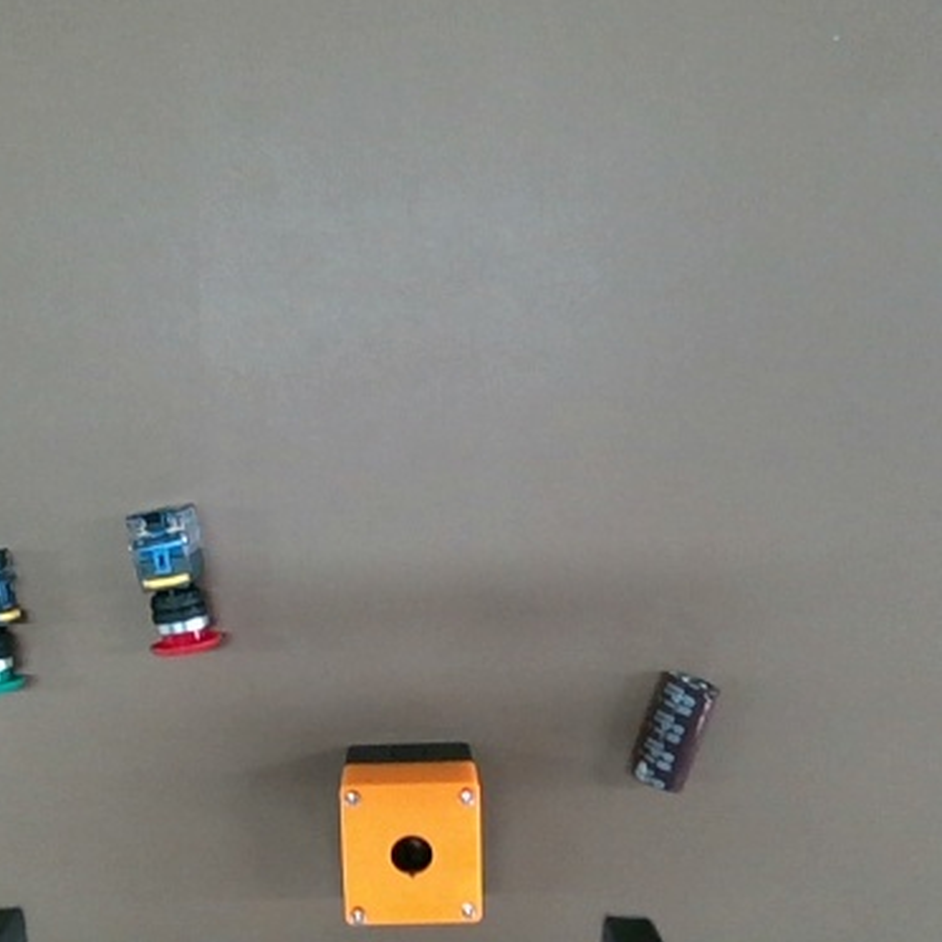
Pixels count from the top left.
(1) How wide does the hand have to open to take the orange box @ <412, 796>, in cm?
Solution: 7.2 centimetres
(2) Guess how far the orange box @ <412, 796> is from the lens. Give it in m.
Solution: 0.503 metres
